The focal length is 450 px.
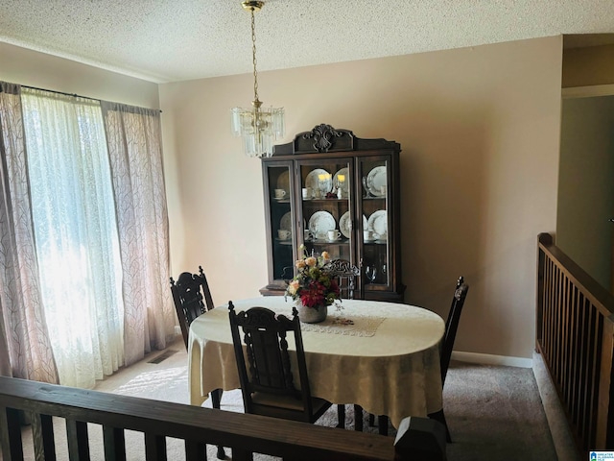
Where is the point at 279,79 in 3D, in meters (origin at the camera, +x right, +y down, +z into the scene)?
(-0.25, -1.36, 4.03)

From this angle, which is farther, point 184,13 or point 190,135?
point 190,135

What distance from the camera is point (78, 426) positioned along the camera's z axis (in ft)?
3.65

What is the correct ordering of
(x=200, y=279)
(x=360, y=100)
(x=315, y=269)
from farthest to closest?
(x=360, y=100) > (x=200, y=279) > (x=315, y=269)

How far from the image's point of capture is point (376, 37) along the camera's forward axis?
10.5 ft

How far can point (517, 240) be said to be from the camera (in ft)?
11.6

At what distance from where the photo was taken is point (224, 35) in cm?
300

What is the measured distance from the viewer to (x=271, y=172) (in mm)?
3844

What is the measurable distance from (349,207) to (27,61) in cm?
258

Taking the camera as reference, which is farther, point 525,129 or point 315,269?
point 525,129

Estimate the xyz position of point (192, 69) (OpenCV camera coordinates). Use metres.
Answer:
(-1.01, -1.41, 3.93)

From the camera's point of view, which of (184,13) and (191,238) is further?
(191,238)

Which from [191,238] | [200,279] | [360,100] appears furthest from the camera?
[191,238]

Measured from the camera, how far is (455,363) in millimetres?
3758

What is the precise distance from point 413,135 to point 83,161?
2.66 m

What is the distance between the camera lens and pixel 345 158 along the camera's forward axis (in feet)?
11.6

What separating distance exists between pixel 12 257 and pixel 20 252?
0.09 meters

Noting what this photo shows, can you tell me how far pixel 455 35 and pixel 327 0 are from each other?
119 cm

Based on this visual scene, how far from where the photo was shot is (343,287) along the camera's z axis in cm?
371

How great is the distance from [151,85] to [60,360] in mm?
2606

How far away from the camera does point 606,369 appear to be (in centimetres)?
164

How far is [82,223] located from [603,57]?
436cm

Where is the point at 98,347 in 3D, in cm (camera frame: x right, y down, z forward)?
(-170, 95, 364)
